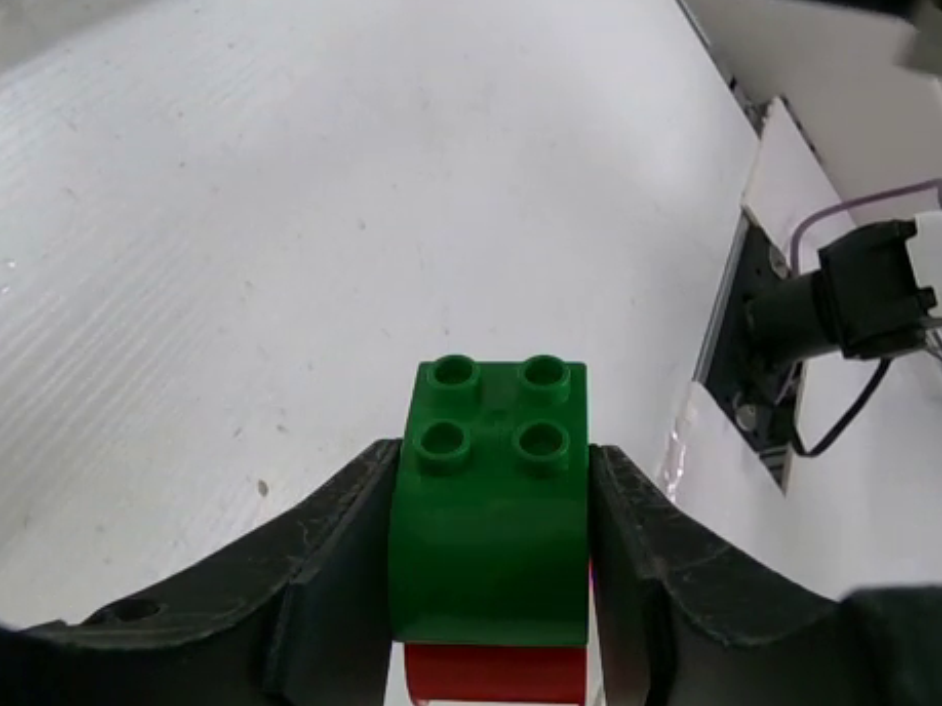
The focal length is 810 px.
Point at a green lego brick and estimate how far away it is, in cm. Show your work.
Pixel: (489, 503)
Edge pixels: (393, 500), (585, 500)
Size in pixels = 585 - 393 = 192 px
True size ≈ 3.1 cm
Distance = focal length × true size / size in pixels = 810 × 3.1 / 192 = 13.1 cm
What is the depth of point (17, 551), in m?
0.236
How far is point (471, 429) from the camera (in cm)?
14.0
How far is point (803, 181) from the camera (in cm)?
78.2
